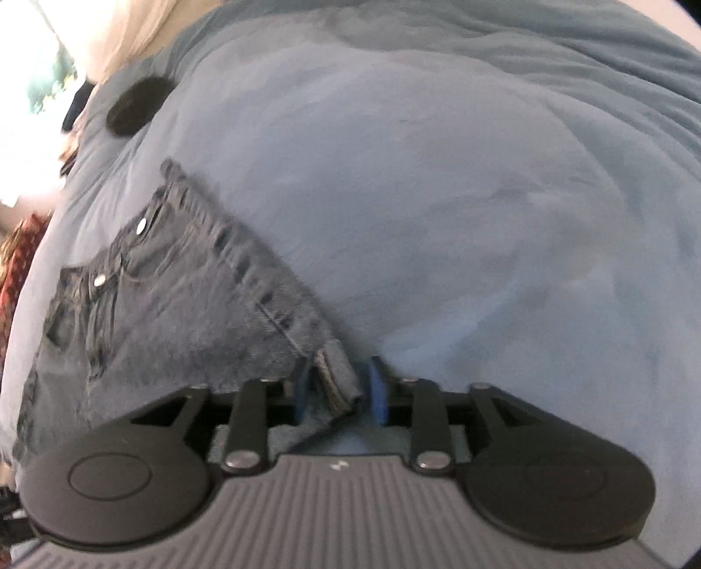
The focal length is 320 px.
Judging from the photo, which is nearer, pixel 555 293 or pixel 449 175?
pixel 555 293

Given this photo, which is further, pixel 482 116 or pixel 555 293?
pixel 482 116

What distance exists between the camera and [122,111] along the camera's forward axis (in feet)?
2.746

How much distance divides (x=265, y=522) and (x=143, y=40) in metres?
2.034

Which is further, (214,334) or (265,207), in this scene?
(265,207)

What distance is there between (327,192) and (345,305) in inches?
3.70

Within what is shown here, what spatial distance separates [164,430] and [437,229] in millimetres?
182

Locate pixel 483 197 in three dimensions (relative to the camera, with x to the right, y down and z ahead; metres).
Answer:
(0.098, -0.064, 0.200)

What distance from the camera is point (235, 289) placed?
19.8 centimetres

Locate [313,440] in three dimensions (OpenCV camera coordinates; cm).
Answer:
(-1.1, 7.1, 14.6)

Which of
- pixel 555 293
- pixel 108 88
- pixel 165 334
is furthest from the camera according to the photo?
pixel 108 88

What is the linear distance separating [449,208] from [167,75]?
1.207 meters

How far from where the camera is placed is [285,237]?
9.14 inches

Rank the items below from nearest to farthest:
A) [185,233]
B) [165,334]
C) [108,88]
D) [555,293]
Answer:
[555,293] < [165,334] < [185,233] < [108,88]

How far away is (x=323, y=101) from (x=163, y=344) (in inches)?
10.55

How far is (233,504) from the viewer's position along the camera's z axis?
4.6 centimetres

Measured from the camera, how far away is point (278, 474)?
0.182ft

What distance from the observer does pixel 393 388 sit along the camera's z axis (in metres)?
0.099

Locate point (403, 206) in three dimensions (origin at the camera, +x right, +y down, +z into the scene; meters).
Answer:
(0.044, -0.057, 0.212)

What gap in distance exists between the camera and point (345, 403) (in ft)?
0.459

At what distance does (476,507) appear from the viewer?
0.143 feet

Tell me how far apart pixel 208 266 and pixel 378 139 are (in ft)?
0.541

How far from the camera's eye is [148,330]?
0.220m
